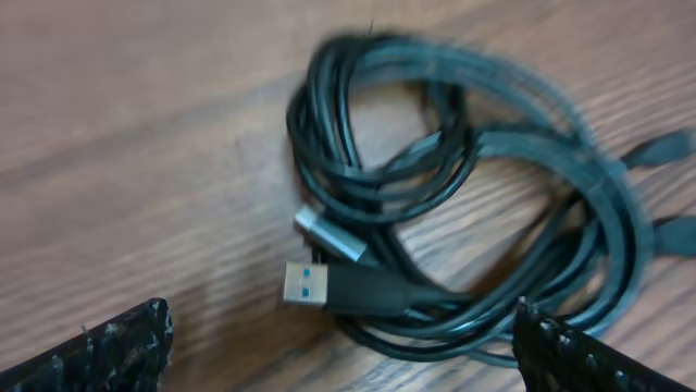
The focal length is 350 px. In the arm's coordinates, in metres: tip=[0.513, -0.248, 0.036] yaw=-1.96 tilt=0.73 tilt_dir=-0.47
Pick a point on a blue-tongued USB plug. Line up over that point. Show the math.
Blue-tongued USB plug: pixel (307, 284)
Spot straight below the gripper: (341, 317)
Offset right in the image ≈ -0.011 m
Offset up in the image ≈ 0.009 m
Image right, in the arm's axes = (cos(yaw), sin(yaw)) = (cos(-1.96), sin(-1.96)) = (-0.379, -0.925)
Image up, in the arm's axes = (-sin(yaw), cos(yaw)) = (0.925, -0.379)
Move = offset right * image right + offset up * image up = -0.011 * (-0.379, -0.925) + 0.009 * (0.925, -0.379) = (0.012, 0.007) m
New position = tip + move = (0.513, -0.248) + (0.012, 0.007) = (0.525, -0.241) m
Length of the move = sqrt(0.012^2 + 0.007^2) = 0.014 m
Already lined up (within 0.02 m)? 0.014 < 0.02, so yes
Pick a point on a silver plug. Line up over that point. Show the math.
Silver plug: pixel (331, 235)
Spot straight below the gripper: (341, 317)
Offset right in the image ≈ -0.003 m
Offset up in the image ≈ 0.027 m
Image right, in the arm's axes = (cos(yaw), sin(yaw)) = (cos(-1.96), sin(-1.96)) = (-0.379, -0.925)
Image up, in the arm's axes = (-sin(yaw), cos(yaw)) = (0.925, -0.379)
Move = offset right * image right + offset up * image up = -0.003 * (-0.379, -0.925) + 0.027 * (0.925, -0.379) = (0.026, -0.007) m
New position = tip + move = (0.513, -0.248) + (0.026, -0.007) = (0.539, -0.255) m
Length of the move = sqrt(0.026^2 + (-0.007)^2) = 0.027 m
Already lined up (within 0.02 m)? 0.027 >= 0.02, so no
